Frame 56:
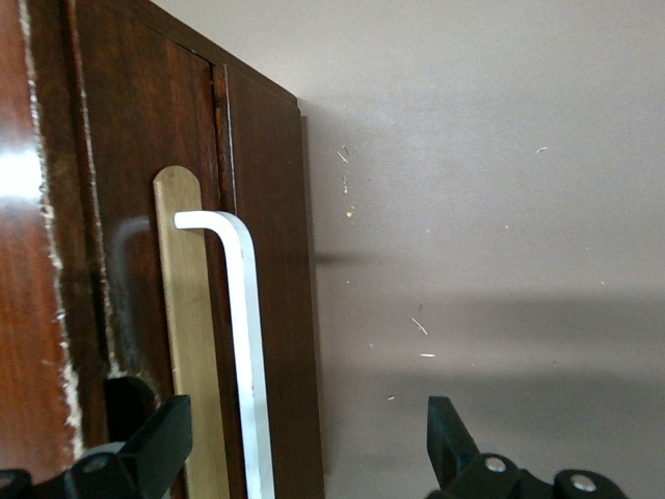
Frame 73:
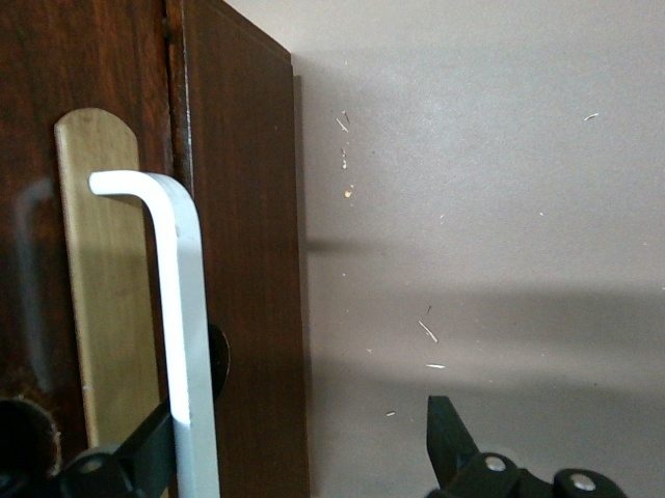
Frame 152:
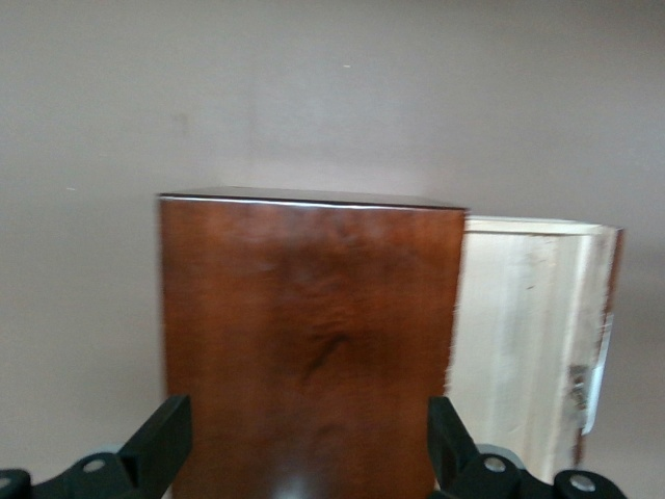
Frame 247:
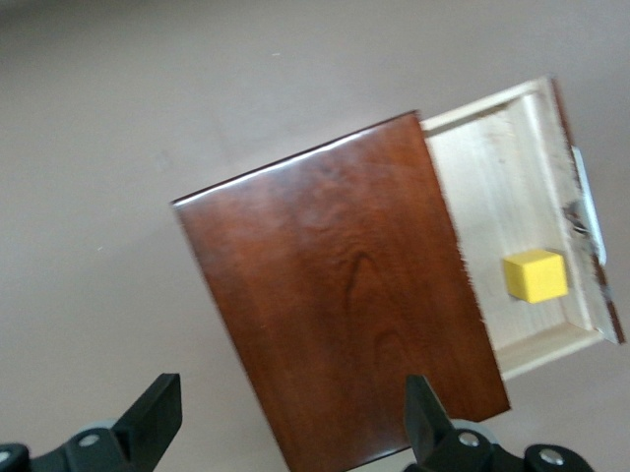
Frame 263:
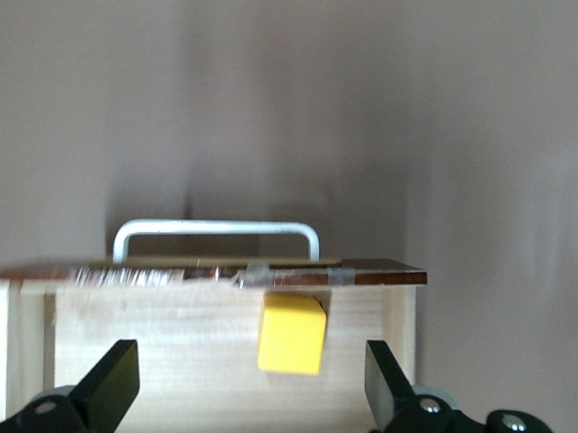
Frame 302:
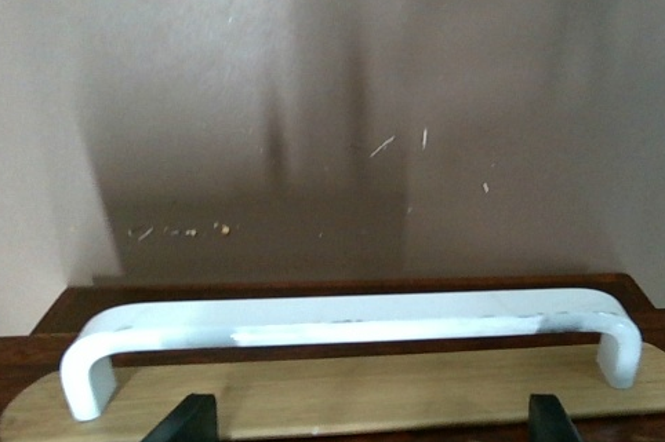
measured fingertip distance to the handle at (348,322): 28 mm
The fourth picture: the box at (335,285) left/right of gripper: right
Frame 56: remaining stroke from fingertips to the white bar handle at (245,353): 8 mm
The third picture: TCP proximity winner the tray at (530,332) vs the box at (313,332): the box
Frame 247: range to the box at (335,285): 391 mm
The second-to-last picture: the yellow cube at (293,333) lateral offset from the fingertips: 23 mm right
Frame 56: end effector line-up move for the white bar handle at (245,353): 28 mm left, then 19 mm up
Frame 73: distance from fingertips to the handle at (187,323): 67 mm
